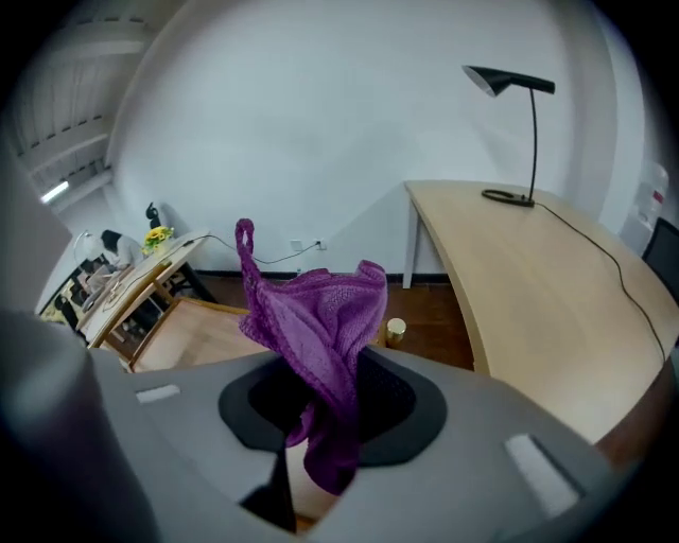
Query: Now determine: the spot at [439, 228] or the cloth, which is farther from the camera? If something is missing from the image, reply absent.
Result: the spot at [439, 228]
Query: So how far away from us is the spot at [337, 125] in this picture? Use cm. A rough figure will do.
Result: The depth is 64 centimeters.
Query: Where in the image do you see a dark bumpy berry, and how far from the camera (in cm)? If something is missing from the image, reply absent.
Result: absent
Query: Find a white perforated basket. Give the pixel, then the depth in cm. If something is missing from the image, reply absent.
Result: absent
